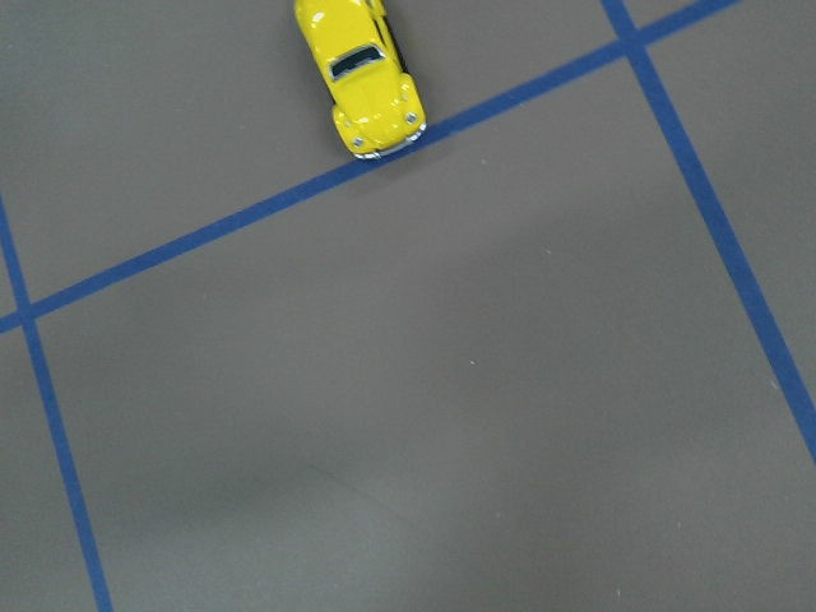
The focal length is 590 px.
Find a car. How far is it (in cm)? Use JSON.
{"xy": [378, 114], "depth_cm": 30.5}
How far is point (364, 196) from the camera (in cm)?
33.4
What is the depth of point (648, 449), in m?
0.291
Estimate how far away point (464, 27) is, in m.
0.331
